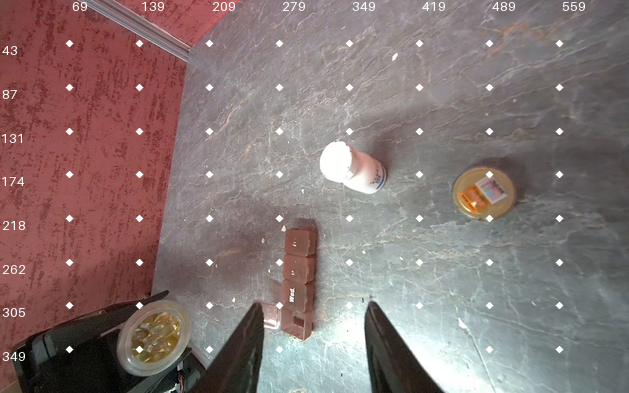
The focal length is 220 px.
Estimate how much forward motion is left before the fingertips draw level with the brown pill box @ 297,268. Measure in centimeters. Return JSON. {"answer_cm": 13.3}
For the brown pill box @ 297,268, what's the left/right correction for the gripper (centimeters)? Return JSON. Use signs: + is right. {"right_cm": -1.3}
